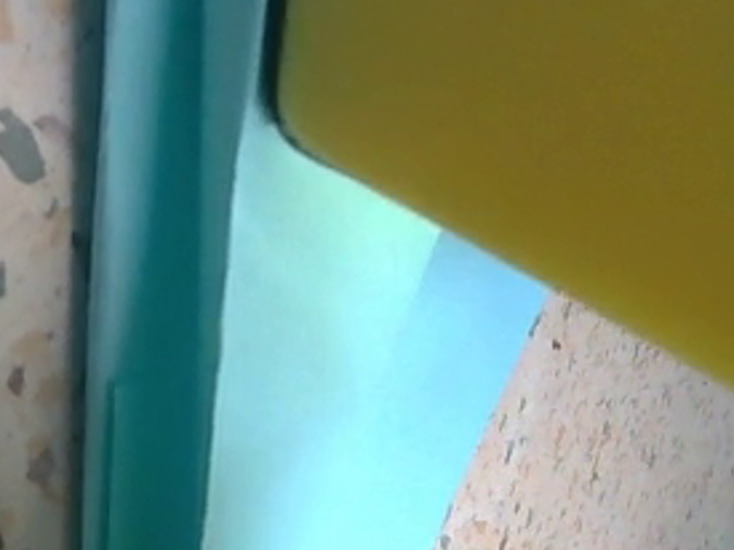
**Question:** Estimate the real-world distance between pixel (222,153) and pixel (289,9).
**Answer:** 1 cm

**Question:** What's the distance from my viewpoint to pixel (289,9)?
**Answer:** 6 cm

**Question:** What's the range from the camera to pixel (508,471)?
**Answer:** 15 cm

**Question:** In the actual world, pixel (342,543) is how far from pixel (508,524)?
**Answer:** 6 cm

